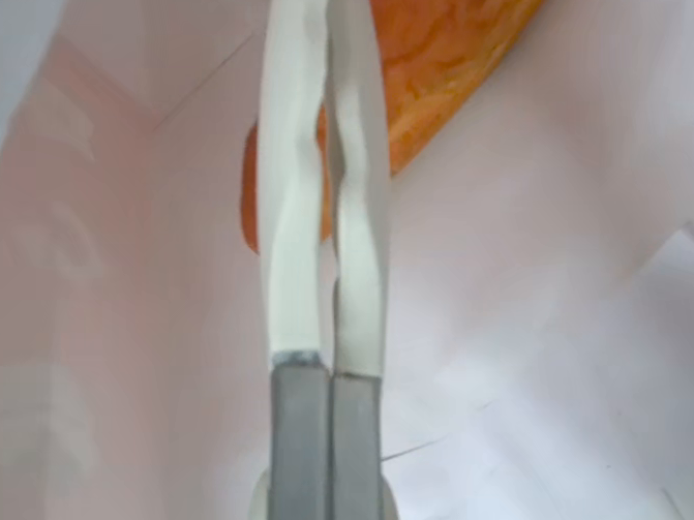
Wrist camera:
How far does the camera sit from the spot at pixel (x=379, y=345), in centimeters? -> 9.2 cm.
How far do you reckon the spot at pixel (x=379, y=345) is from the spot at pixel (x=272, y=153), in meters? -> 0.027 m.
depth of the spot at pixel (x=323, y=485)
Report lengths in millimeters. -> 81 mm.
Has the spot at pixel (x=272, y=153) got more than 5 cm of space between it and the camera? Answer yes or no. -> Yes.
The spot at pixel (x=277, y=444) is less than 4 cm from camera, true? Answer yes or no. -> No.
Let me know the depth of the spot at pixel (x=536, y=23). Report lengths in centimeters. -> 23.2 cm.
